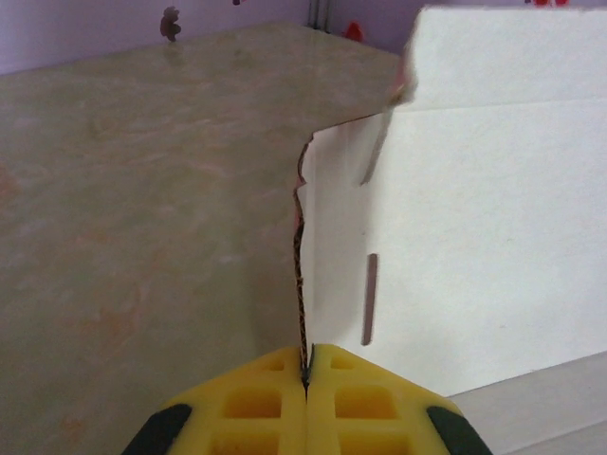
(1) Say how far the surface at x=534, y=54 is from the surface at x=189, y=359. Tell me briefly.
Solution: About 0.174 m apart.
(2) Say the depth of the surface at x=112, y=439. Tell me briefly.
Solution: Around 0.146 m.
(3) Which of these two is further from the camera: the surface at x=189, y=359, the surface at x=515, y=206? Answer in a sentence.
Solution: The surface at x=189, y=359 is further away.
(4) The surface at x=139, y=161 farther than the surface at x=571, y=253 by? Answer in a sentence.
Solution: That's about 0.158 m.
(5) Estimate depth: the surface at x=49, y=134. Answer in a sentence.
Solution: It's roughly 0.312 m from the lens.
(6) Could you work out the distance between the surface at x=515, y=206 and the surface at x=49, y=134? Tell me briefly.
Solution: 0.349 m
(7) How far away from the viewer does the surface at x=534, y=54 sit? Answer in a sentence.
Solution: The camera is 0.092 m from the surface at x=534, y=54.
